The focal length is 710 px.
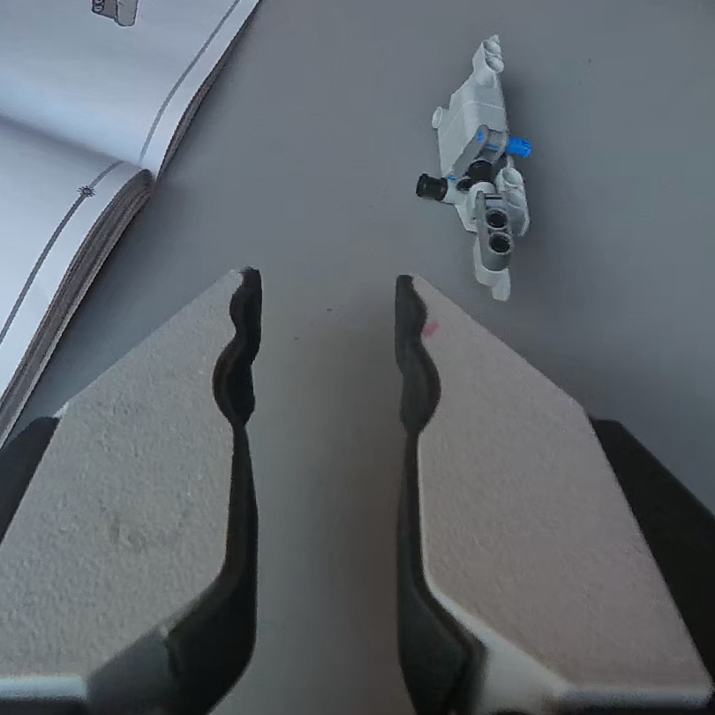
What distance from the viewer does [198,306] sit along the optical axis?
117 mm

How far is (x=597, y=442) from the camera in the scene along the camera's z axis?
9.2 centimetres

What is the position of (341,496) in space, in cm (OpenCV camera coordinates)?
(-0.5, 3.5, 17.9)

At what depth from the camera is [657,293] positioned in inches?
9.19

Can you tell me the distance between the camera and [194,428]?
0.302 ft

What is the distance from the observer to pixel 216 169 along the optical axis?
0.219 metres

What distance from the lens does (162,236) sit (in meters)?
0.204

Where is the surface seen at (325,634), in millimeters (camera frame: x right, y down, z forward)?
(-8, 63, 164)

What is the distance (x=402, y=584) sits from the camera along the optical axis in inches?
3.01

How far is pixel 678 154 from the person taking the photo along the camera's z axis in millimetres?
266

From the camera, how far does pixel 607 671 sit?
0.066 metres

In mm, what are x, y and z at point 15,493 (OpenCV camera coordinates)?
(-40, 16, 81)
